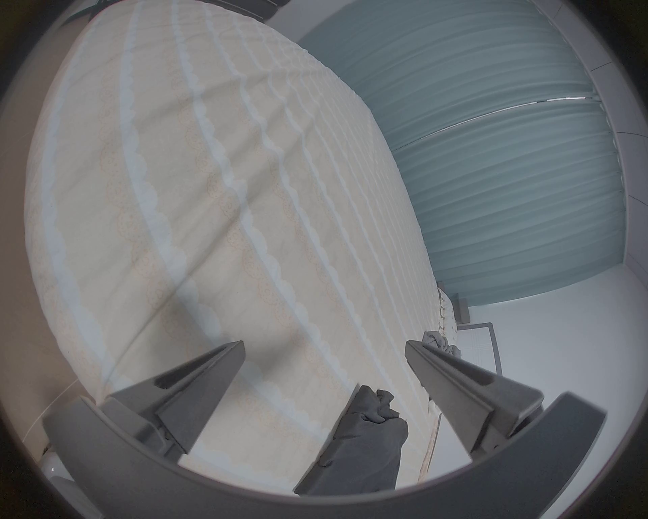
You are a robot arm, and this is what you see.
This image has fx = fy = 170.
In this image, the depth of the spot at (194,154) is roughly 5 in.
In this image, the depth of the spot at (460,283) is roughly 58 in.
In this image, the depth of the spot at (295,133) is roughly 9 in.
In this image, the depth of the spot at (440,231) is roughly 54 in.
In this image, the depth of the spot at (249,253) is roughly 6 in.
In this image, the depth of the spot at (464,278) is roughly 56 in.
